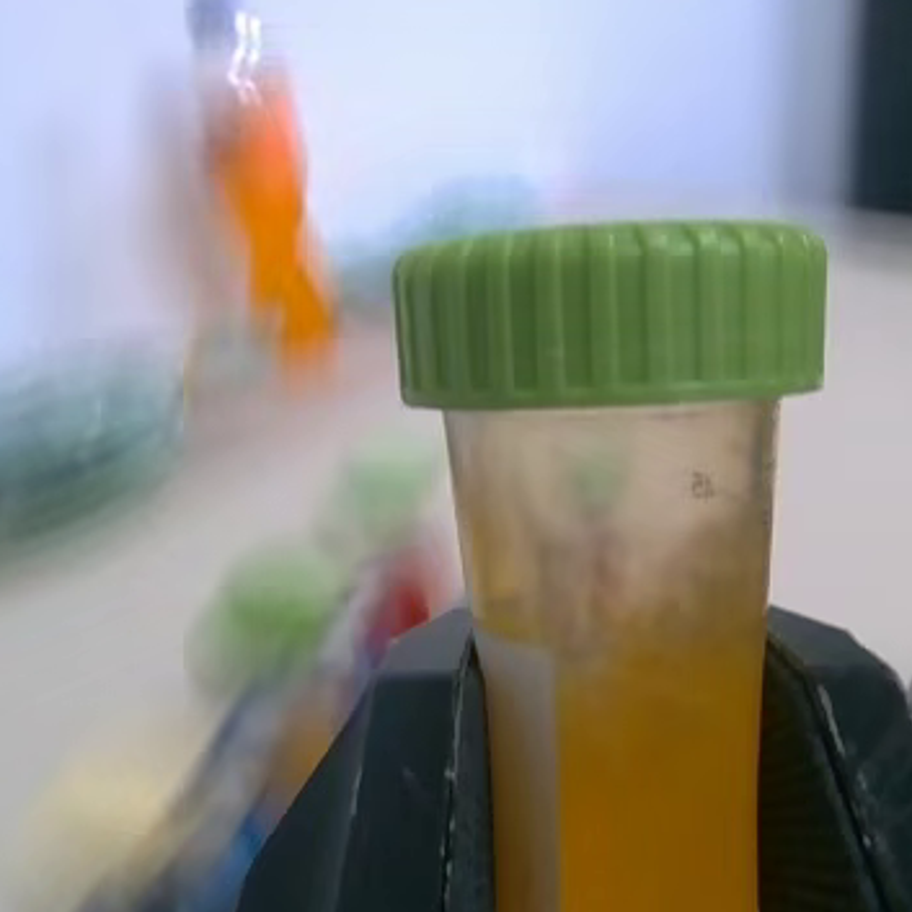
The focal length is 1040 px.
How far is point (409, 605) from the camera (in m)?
0.339
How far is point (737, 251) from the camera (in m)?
0.068
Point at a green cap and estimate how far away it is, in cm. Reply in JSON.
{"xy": [626, 311], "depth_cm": 6.7}
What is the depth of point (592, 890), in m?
0.081
